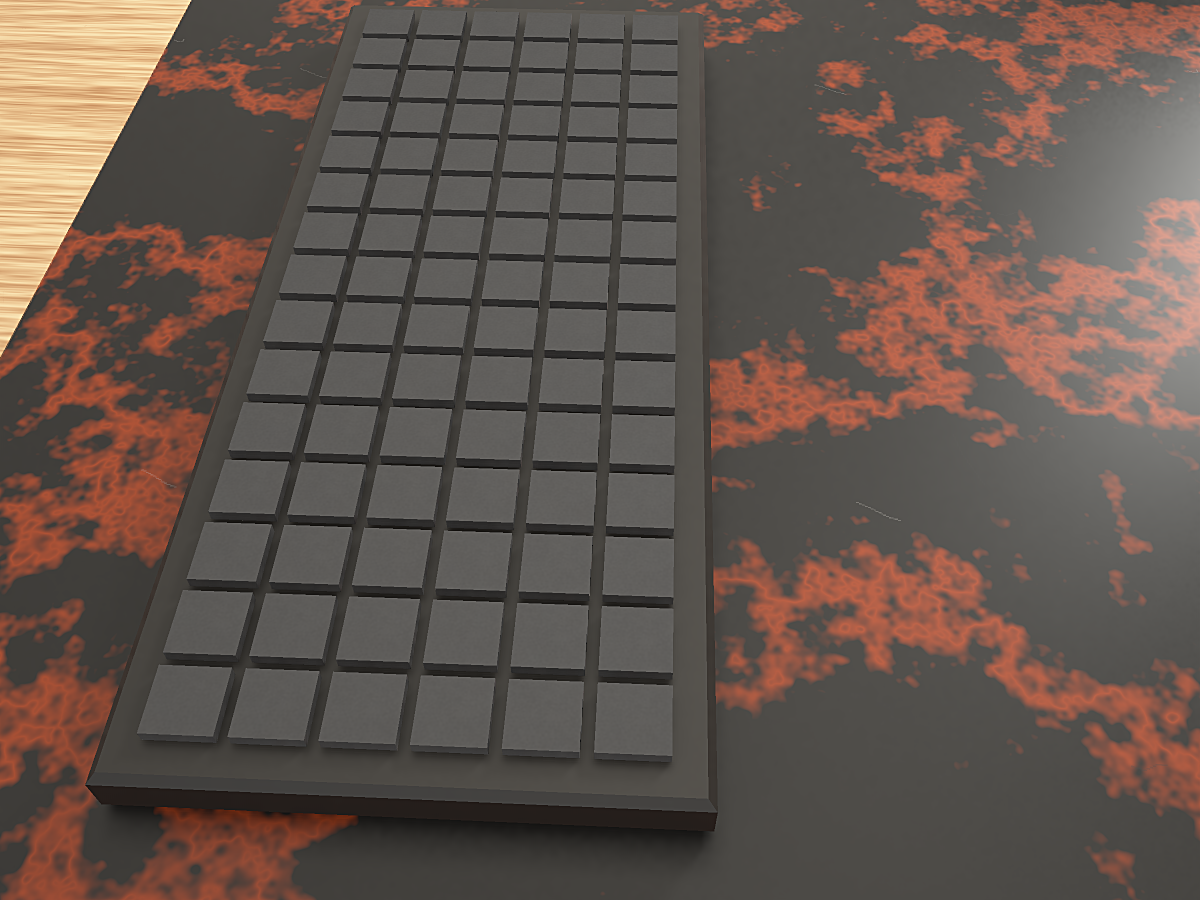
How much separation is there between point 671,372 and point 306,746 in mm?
131

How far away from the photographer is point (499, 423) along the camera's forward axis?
29.4 cm

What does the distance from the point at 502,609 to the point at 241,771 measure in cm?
6.4

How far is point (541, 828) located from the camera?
24.5 cm

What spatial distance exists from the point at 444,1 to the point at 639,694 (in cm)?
31.6

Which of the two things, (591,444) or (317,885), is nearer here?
(317,885)

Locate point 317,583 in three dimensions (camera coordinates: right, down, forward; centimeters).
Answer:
(-6.4, 3.0, 26.4)

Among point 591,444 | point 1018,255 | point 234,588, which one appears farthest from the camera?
point 1018,255

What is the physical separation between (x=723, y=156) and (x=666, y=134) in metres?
0.029

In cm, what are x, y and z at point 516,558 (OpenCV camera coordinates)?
(-2.0, 2.5, 27.2)

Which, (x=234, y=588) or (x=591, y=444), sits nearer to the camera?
(x=234, y=588)

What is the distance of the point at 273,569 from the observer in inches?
10.50

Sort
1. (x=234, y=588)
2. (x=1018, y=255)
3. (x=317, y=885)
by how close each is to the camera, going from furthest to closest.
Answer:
(x=1018, y=255), (x=234, y=588), (x=317, y=885)

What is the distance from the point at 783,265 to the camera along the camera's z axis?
1.171ft

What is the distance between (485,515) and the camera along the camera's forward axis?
0.276 metres

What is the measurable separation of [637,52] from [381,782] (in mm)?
269

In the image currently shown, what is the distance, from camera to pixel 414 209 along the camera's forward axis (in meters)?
0.349

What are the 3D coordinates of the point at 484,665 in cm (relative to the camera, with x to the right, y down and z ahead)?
(-2.5, 4.7, 25.1)

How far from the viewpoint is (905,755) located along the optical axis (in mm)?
255

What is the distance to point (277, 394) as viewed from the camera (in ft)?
0.987

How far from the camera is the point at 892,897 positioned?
0.775 feet

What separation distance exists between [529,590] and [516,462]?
0.038 m

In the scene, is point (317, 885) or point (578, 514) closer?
point (317, 885)
